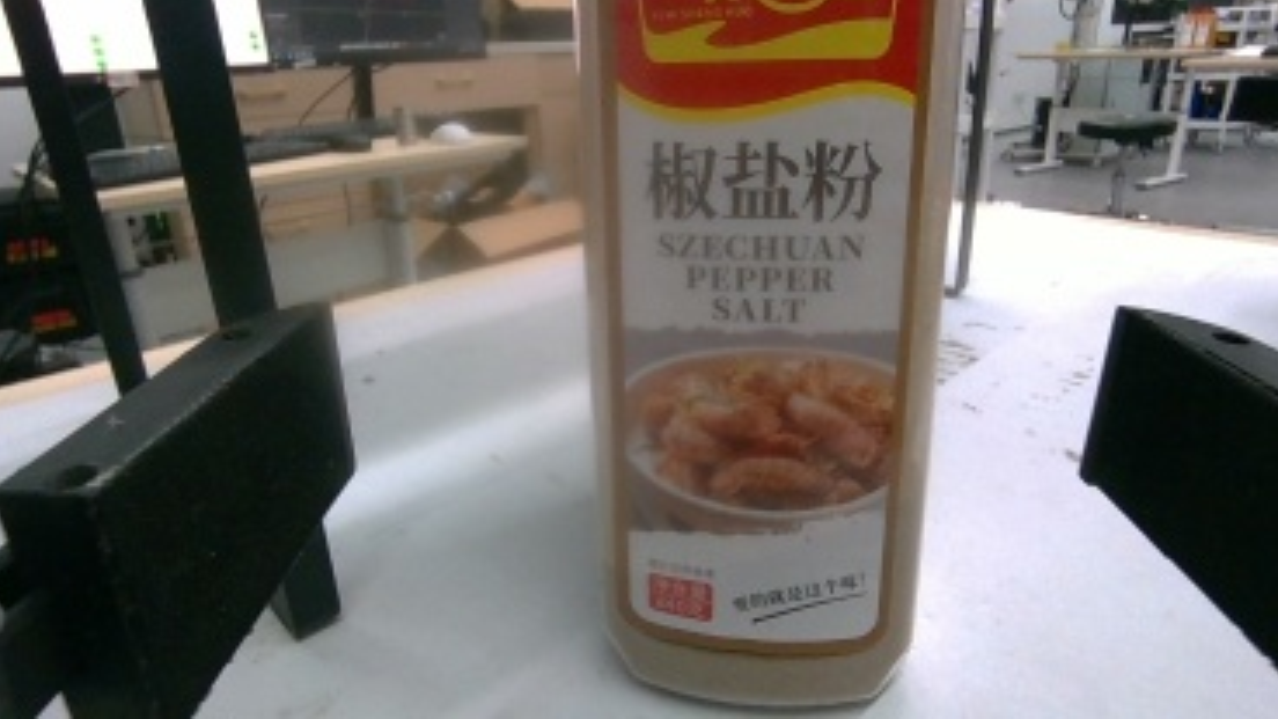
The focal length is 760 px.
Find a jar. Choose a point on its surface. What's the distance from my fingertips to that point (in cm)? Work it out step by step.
Where the fingertips would meet: at (703, 353), depth ≈ 11.4 cm
Jar: at (762, 303), depth ≈ 13.8 cm
Forward = object depth - fingertip depth = 13.8 - 11.4 = 2.4 cm
Right of the fingertips ≈ 1.3 cm
Down from the fingertips ≈ -0.7 cm
Straight-line distance = √(forward² + right² + down²) = √(2.4² + 1.3² + (-0.7)²) = 2.8 cm
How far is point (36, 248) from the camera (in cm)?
204.3
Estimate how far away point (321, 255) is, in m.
1.743
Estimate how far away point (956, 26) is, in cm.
12.9
